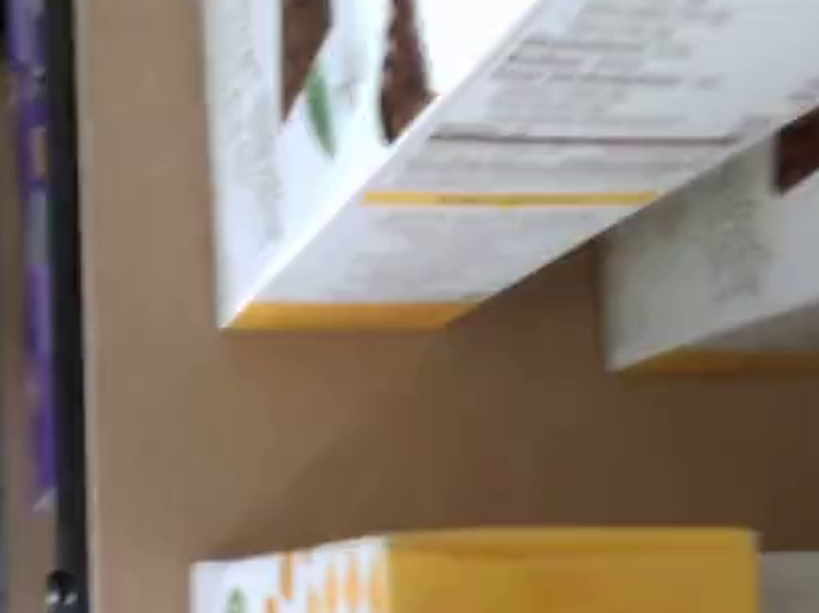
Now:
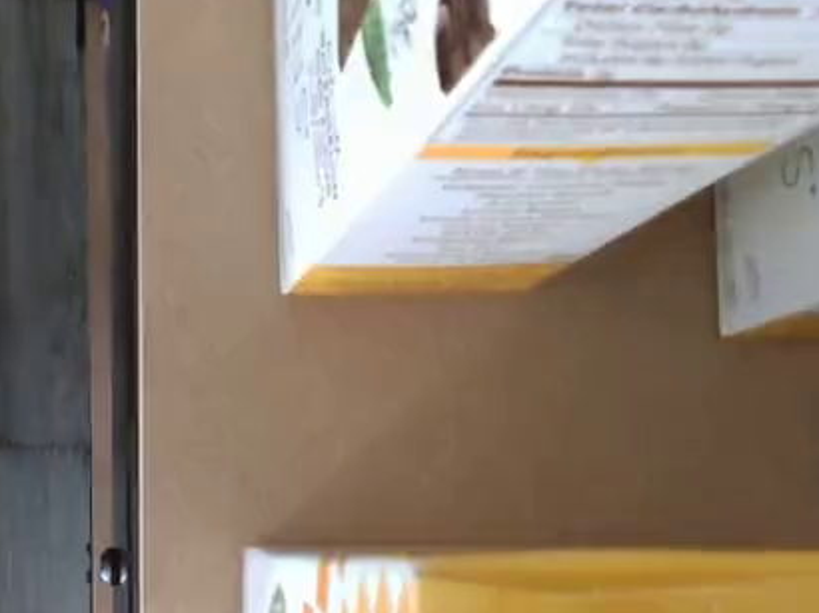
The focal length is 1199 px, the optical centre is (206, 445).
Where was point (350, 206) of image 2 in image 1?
[292, 246]
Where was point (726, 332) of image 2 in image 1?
[612, 367]
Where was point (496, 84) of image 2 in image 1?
[431, 138]
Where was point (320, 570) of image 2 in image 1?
[282, 563]
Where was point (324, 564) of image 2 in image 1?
[287, 556]
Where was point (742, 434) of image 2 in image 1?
[633, 452]
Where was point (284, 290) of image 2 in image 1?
[221, 327]
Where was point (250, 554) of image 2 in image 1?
[199, 568]
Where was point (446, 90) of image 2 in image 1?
[388, 143]
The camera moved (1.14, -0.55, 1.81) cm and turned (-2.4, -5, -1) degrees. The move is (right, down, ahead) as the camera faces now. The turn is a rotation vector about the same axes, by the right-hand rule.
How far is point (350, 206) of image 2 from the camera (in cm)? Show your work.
In image 1: (292, 246)
Lens distortion: small
Corrected for the turn = (292, 246) rotated by (2.4, 5, 1) degrees = (403, 194)
Disparity in x = 403 - 350 = 53 px
Pixels from centre = 403 - 206 = 197 px
Depth = (focal length * move right - pixels from centre * move ahead) / disparity = (1199 * 1.14 - 197 * 1.81) / 53 = (1366.86 - 356.57) / 53 = 1010.29 / 53 = 19.1 cm
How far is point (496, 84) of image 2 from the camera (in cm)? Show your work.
In image 1: (431, 138)
Lens distortion: small
Corrected for the turn = (431, 138) rotated by (2.4, 5, 1) degrees = (551, 82)
Disparity in x = 551 - 496 = 55 px
Pixels from centre = 551 - 206 = 345 px
Depth = (focal length * move right - pixels from centre * move ahead) / disparity = (1199 * 1.14 - 345 * 1.81) / 55 = (1366.86 - 624.45) / 55 = 742.41 / 55 = 13.5 cm
